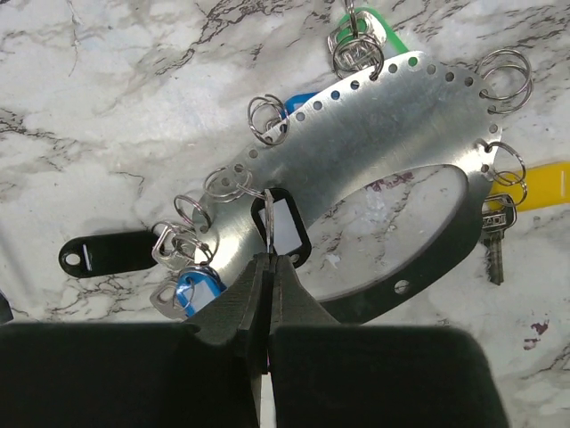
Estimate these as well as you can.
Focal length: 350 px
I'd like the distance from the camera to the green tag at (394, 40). 16.1 centimeters
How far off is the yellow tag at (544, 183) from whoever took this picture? 17.9 centimeters
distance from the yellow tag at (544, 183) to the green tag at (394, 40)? 10.7 centimeters
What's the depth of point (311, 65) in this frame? 16.5 centimeters
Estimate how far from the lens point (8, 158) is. 17.3 centimeters
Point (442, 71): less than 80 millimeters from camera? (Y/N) N
